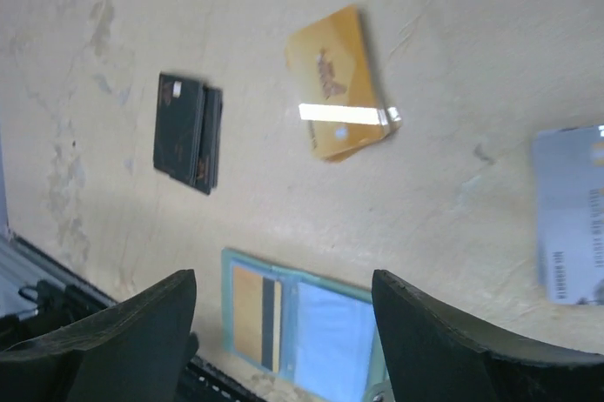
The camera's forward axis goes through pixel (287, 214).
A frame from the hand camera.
Please determine the vector pointing from the gripper's fingertips to the black rounded rectangle, with components in cm along the camera axes (x right, y down, z forward).
Answer: [-8.5, -9.8, 18.5]
Taking the camera as the origin, where is the silver card? Express it as x, y, z in cm along x right, y down, z forward.
Answer: [14.8, 0.6, 18.0]
